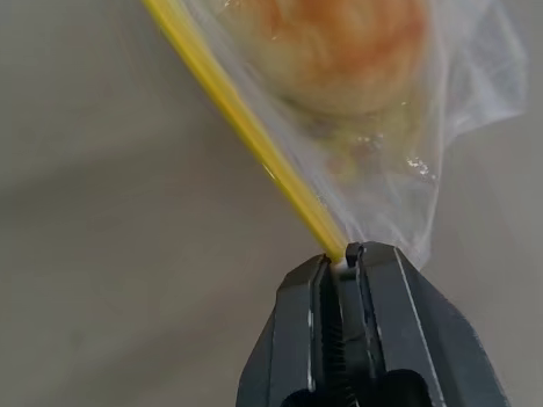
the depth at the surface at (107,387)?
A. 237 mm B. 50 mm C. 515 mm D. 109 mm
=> D
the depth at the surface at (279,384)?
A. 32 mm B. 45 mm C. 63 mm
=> C
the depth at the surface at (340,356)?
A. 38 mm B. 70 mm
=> B
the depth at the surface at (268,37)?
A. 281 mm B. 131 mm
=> B
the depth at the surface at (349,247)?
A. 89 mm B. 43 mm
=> A
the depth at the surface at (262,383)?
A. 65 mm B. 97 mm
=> A
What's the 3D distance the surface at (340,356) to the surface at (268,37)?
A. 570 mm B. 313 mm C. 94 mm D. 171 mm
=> C
